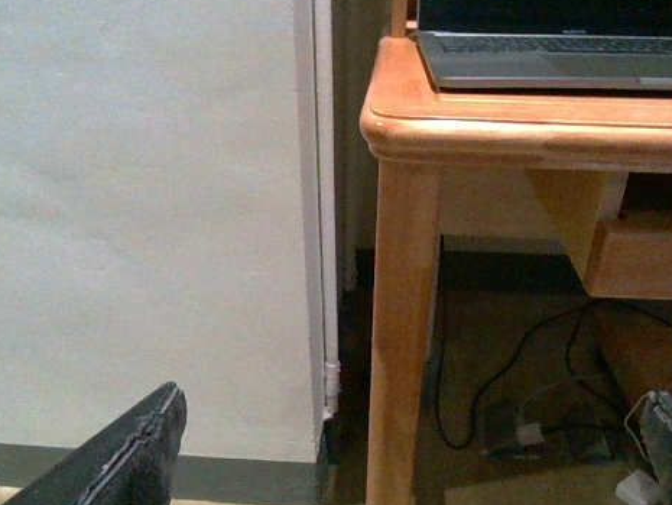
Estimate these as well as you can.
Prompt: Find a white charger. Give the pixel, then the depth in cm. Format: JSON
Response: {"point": [638, 489], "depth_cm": 92.7}

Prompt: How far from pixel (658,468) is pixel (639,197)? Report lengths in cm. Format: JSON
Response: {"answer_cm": 30.3}

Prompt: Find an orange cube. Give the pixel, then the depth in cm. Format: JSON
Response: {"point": null, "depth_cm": null}

